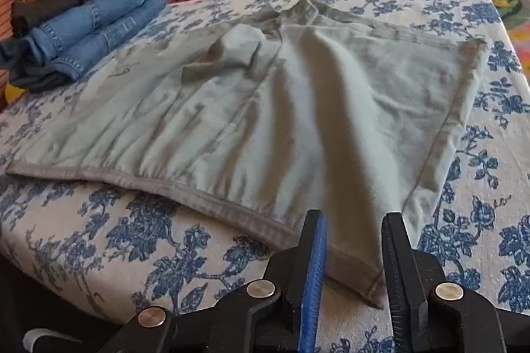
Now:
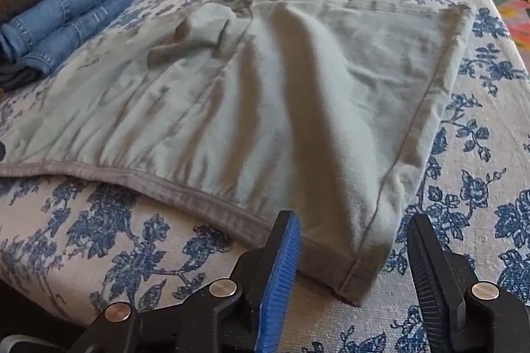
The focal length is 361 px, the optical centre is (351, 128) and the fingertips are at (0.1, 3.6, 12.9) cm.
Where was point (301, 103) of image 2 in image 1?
[331, 128]
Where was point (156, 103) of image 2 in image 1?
[192, 119]
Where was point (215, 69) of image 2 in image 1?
[249, 90]
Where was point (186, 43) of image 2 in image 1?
[220, 63]
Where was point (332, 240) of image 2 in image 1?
[361, 253]
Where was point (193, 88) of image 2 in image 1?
[228, 107]
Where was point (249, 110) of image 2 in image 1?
[283, 132]
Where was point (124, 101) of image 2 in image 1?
[160, 114]
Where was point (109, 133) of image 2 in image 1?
[147, 145]
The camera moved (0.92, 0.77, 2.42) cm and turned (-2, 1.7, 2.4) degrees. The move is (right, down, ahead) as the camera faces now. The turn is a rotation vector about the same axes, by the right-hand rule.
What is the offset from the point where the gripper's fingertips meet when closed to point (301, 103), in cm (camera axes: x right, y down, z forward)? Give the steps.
Same point in image 1: (331, 128)
Lens distortion: small
Without the rotation = (331, 128) rotated by (2, -1.7, -2.4) degrees = (320, 116)
Shift in x = 320 - 301 = 19 px
Pixels from centre = 320 - 351 = -31 px
Depth = (focal length * move right - pixels from centre * move ahead) / shift = (361 * 0.92 - (-31) * 2.42) / 19 = (332.12 - (-75.02)) / 19 = 407.14 / 19 = 21.4 cm
Right of the camera = (x - centre x) * depth / focal length = (301 - 351) * 21.4 / 361 = -3.0 cm
Down from the camera = (y - centre y) * depth / focal length = (103 - 128) * 21.4 / 361 = -1.5 cm
Offset = (right, down, depth) - fingertips = (-3.0, -1.5, 21.4) - (0.1, 3.6, 12.9) = (-3.1, -5.1, 8.5) cm
Is that point where the fingertips would close? no
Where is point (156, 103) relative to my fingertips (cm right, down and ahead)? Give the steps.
Same point in image 1: (192, 119)
Lens distortion: too large to triangulate
Estimated depth: about 23.1 cm
Right of the camera: about -14.0 cm
Down from the camera: about -1.8 cm
Offset = (right, down, depth) - fingertips = (-14.0, -1.8, 23.1) - (0.1, 3.6, 12.9) = (-14.1, -5.4, 10.2) cm
Is that point where the fingertips would close? no
